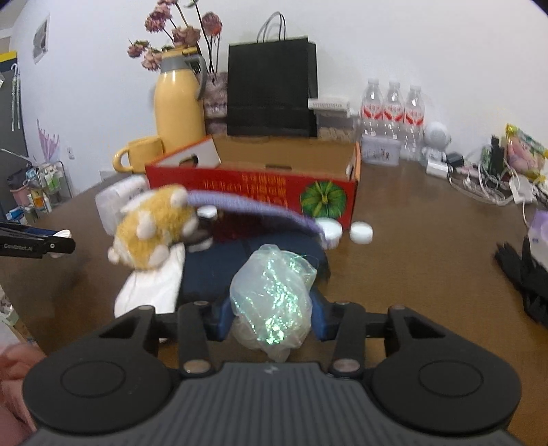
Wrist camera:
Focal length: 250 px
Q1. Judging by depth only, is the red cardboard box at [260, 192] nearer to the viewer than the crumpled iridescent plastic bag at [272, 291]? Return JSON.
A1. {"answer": false}

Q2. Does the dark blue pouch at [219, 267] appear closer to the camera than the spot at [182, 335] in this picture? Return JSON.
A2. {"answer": false}

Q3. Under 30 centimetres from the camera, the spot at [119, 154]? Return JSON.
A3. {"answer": false}

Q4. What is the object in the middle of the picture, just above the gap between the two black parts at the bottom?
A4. It is a crumpled, whitish, shiny piece of plastic that looks like a bag.

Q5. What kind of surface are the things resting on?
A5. A brown wood-like surface

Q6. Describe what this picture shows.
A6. Assorted items, including a red box and a dark blue object, are spread over a brown surface, with black gripper parts along the bottom edge.

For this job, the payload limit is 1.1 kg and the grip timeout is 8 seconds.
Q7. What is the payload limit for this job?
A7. 1.1 kg

